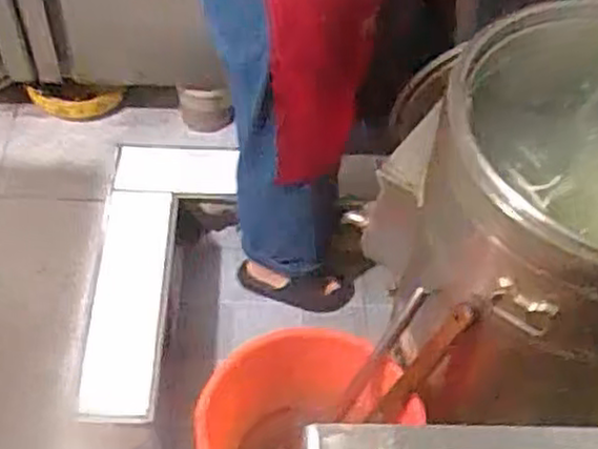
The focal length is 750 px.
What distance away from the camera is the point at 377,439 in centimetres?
68.1

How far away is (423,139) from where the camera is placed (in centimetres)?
127.7

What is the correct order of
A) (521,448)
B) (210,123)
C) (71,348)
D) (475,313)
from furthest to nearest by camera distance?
(210,123) > (71,348) > (475,313) > (521,448)

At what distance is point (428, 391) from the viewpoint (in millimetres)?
1198

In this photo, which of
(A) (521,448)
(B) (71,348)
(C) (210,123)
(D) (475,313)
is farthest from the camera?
(C) (210,123)

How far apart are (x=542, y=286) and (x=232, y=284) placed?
0.875 m

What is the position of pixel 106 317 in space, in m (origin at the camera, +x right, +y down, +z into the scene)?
(-0.444, 0.215, 1.712)

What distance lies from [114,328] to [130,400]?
0.170 m

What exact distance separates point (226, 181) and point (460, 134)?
0.684 metres

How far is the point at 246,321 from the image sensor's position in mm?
1704

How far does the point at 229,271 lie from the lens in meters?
1.693

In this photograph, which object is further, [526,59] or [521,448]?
[526,59]

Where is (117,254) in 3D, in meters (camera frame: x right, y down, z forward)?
(-0.416, 0.071, 1.707)

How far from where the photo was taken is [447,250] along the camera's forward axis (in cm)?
114.2

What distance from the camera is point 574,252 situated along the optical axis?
0.904 metres

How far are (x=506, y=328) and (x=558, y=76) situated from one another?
0.398m

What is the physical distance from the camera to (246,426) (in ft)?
4.515

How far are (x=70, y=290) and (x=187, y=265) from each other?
0.925 feet

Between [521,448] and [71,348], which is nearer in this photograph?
[521,448]

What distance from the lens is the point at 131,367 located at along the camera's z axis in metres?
1.700

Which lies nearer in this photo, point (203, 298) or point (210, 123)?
point (203, 298)

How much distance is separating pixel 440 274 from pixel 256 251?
1.863 ft

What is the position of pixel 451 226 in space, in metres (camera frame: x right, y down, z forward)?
(0.226, 0.005, 1.119)
